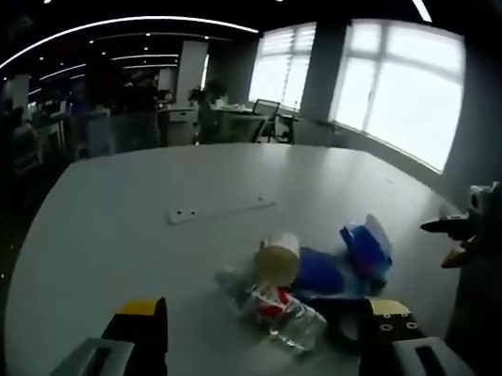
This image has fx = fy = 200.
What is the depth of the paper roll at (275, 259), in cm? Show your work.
True span ≈ 6.6 cm
Endpoints: (254, 259), (299, 259)
Span in pixels = 299 − 254 = 45 px
Distance from the camera = focal length × true span ÷ span in pixels = 200 × 6.6 ÷ 45 = 29.3 cm
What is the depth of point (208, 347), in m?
0.212
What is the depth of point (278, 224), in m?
0.466
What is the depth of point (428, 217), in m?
0.629
